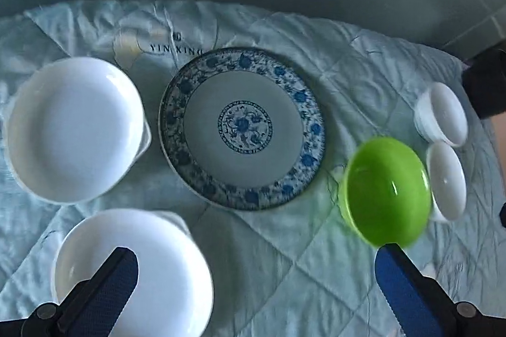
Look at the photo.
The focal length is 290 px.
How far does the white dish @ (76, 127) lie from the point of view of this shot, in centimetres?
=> Close to 27.9 centimetres.
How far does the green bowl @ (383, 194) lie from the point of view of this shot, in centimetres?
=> Close to 39.3 centimetres.
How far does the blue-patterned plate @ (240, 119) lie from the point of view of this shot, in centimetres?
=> Close to 34.4 centimetres.
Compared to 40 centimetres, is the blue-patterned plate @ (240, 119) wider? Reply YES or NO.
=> NO.
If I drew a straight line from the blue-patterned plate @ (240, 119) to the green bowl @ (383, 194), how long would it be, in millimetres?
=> About 229 millimetres apart.
